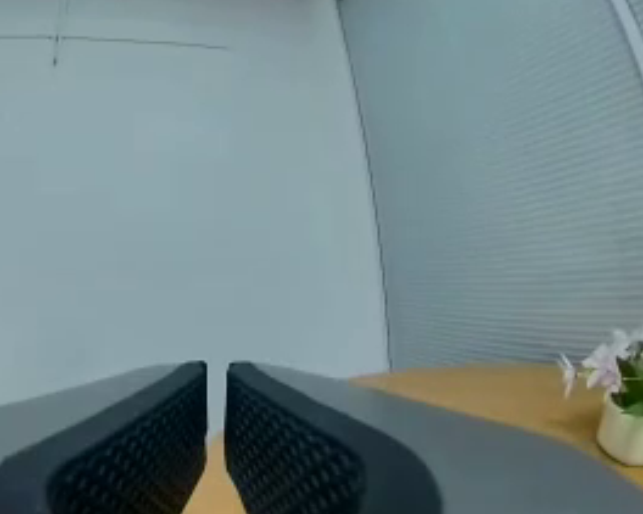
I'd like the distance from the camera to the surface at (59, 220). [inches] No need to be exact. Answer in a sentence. From the lens, the surface at (59, 220) is about 44 in away.
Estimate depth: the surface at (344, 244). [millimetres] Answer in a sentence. The surface at (344, 244) sits 1660 mm from the camera.
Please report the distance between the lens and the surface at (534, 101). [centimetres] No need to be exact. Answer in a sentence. The surface at (534, 101) lies at roughly 91 cm from the camera.
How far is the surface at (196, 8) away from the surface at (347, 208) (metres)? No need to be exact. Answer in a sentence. The straight-line distance between the surface at (196, 8) and the surface at (347, 208) is 1.20 m.
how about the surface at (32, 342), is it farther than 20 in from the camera Yep.
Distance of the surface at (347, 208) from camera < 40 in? Nope.
